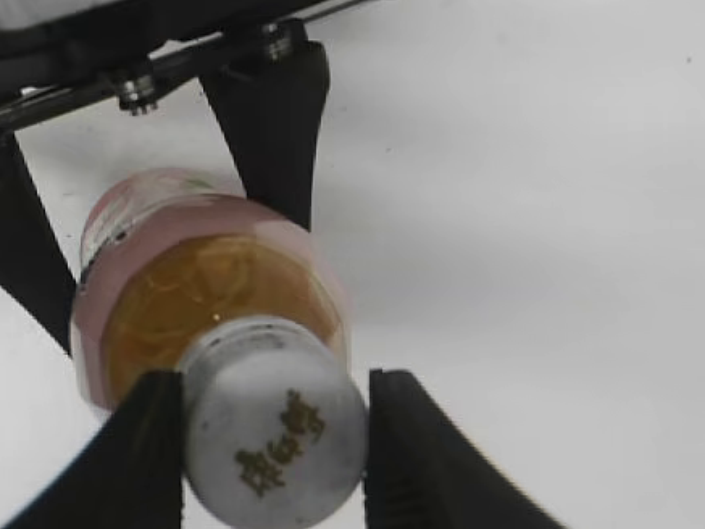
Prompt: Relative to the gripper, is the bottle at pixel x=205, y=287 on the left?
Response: yes

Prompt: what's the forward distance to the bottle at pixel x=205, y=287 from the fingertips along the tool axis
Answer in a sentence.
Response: Along the gripper's pointing direction, the bottle at pixel x=205, y=287 lies ahead of the fingertips by 1.6 in.

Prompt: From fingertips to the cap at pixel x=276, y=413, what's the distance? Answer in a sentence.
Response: The separation between the fingertips and the cap at pixel x=276, y=413 measures 0.2 in.

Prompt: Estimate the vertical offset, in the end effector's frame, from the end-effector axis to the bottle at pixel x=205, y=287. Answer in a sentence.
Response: In the wrist camera image, the vertical offset of the bottle at pixel x=205, y=287 from the gripper's pointing line is 0.2 in up.

